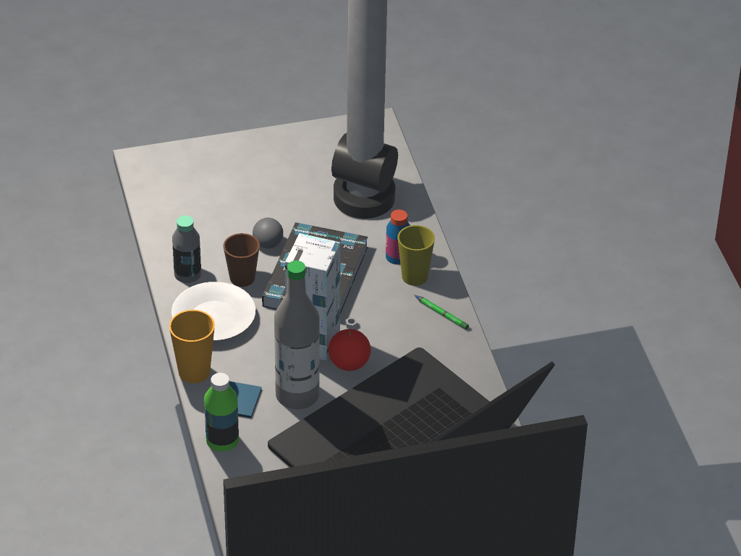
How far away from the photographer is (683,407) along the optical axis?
17.882 feet

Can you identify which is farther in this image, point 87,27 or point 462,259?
point 87,27

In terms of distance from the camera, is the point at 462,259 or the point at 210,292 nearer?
the point at 210,292

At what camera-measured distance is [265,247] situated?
14.795 feet

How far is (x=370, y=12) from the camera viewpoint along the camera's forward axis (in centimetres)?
429.2

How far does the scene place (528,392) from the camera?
4.075 meters

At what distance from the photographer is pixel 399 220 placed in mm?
4440

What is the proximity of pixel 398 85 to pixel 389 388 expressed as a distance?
211.1 cm

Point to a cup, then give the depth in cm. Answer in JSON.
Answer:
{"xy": [415, 253], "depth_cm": 439.7}

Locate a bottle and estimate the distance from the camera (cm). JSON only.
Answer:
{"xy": [297, 344], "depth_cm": 412.8}

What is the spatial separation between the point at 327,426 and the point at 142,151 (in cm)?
81.2

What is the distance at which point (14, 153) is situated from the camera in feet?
19.841

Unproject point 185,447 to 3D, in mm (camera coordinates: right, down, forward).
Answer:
(-401, 367, 5346)

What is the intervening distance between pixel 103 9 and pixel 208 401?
258.2 centimetres

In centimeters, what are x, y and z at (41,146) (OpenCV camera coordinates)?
(-81.0, -32.4, 606.7)

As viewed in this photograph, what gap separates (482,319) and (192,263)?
135.0 cm

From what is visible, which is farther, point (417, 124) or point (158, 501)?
point (417, 124)

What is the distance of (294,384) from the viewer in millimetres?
4196

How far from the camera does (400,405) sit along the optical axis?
13.881 feet
